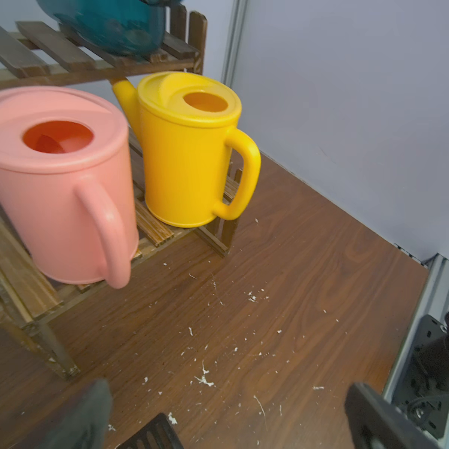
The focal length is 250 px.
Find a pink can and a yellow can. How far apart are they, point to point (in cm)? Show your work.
Pink can: pixel (43, 137), depth ~ 17.6 cm
Yellow can: pixel (183, 109), depth ~ 22.1 cm
Difference across the image ~ 9.9 cm
Depth difference = 22.1 - 17.6 = 4.5 cm
Distance = sqrt(difference across the image**2 + depth difference**2) = sqrt(9.9**2 + 4.5**2) = 10.9 cm
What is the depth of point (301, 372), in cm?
38.8
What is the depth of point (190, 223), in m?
0.30
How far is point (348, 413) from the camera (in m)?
0.09
